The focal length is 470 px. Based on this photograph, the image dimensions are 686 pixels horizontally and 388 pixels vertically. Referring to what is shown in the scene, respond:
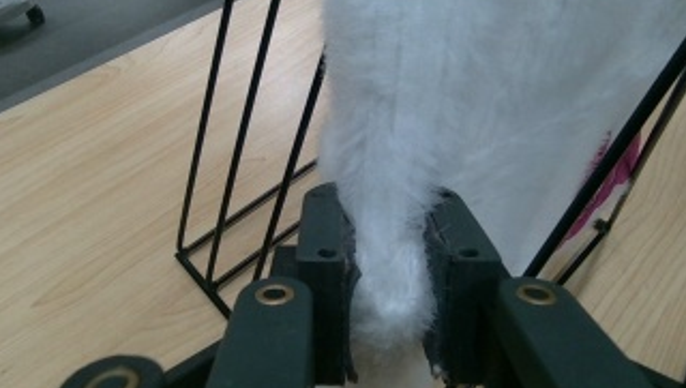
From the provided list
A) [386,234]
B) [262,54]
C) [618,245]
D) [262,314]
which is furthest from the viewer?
[618,245]

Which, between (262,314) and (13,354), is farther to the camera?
(13,354)

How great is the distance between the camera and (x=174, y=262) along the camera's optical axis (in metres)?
0.262

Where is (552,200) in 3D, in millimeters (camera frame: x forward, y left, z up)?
(120, -53, -2)

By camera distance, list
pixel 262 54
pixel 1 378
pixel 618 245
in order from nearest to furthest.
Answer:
pixel 262 54, pixel 1 378, pixel 618 245

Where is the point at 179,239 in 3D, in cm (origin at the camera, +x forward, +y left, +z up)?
(25.8, 9.2, -2.5)

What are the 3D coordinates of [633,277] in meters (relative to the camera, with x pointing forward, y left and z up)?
(0.252, -0.155, -0.045)

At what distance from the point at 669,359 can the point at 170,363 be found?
9.45 inches

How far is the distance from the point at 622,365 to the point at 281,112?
311 mm

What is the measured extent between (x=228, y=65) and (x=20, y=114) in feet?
0.532

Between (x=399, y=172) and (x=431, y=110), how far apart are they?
1.3 centimetres

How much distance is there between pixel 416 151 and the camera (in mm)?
88

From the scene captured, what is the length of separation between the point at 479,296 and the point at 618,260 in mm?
227

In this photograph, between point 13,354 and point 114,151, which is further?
point 114,151

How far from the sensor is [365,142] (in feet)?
0.282

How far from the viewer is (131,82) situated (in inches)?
14.55

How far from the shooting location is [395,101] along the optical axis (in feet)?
0.277

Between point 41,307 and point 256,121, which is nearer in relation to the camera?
point 41,307

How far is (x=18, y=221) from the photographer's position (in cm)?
28.1

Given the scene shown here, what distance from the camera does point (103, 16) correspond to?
1.559 meters

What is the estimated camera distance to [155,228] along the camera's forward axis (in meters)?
0.277

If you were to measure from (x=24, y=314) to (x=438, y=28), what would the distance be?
26.3cm

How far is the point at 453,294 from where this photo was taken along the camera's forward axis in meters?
0.074
